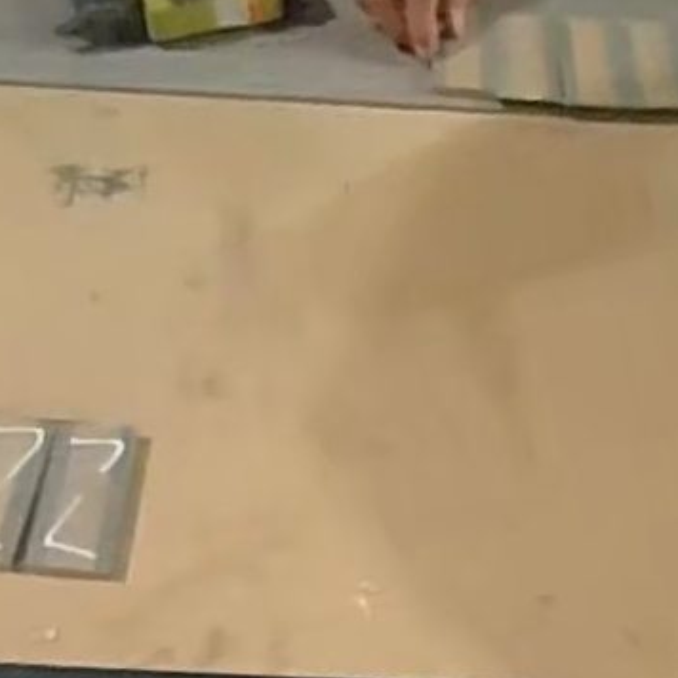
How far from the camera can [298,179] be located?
717 mm

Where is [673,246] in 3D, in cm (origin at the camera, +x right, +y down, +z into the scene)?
(19.0, -5.2, 70.8)

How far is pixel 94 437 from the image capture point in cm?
60.3

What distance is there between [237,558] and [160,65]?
32.9cm

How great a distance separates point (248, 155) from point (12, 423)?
221 millimetres

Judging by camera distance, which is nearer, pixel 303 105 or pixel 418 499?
pixel 418 499

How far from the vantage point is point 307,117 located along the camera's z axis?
0.744 m

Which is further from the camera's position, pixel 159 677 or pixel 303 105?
pixel 303 105

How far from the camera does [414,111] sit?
74.8 cm

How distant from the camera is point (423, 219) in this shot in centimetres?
70.0

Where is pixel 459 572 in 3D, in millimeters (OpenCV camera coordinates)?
(57, 110, 579)

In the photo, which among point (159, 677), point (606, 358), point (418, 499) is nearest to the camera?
point (159, 677)

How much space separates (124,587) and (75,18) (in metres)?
0.365

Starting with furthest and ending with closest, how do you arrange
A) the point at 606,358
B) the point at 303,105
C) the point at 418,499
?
the point at 303,105 > the point at 606,358 > the point at 418,499

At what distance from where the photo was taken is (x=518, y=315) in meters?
0.671

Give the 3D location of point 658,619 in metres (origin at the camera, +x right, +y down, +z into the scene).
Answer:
(0.147, 0.130, 0.570)

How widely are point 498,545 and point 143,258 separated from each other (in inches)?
9.94

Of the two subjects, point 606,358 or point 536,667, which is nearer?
point 536,667

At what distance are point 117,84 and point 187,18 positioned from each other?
0.062 meters

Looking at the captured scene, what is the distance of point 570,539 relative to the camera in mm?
592

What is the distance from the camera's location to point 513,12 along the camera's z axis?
2.631 feet

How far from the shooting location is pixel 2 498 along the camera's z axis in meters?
0.581

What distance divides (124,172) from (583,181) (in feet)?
0.871
